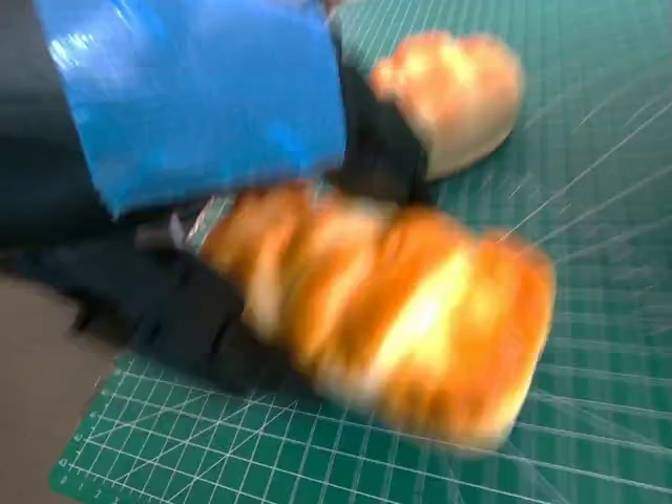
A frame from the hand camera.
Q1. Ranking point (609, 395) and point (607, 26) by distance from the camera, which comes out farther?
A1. point (607, 26)

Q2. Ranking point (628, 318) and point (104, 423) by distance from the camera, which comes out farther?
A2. point (104, 423)

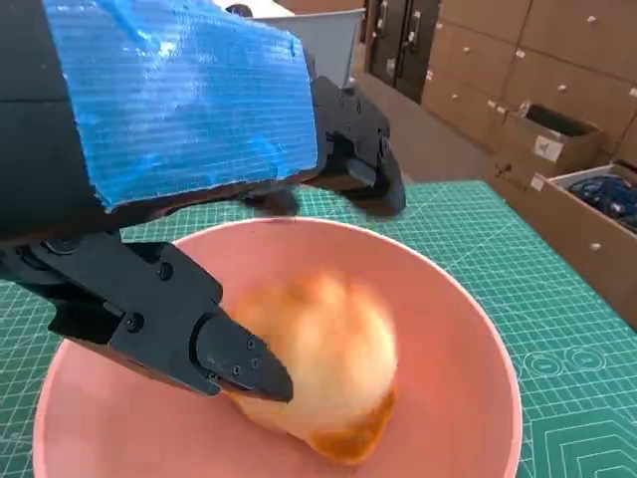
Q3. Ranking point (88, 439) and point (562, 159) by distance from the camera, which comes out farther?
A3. point (562, 159)

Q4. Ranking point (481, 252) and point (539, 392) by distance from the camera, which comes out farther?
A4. point (481, 252)

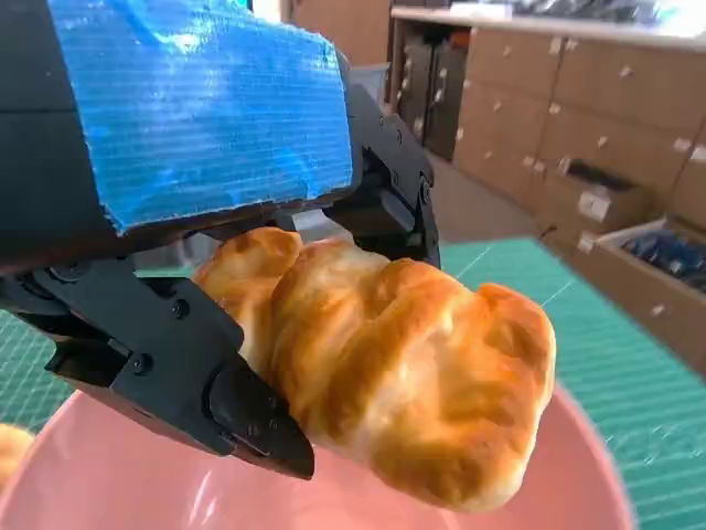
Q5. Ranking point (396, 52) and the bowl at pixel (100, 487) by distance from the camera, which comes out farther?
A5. point (396, 52)

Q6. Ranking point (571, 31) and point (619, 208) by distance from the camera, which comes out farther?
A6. point (571, 31)

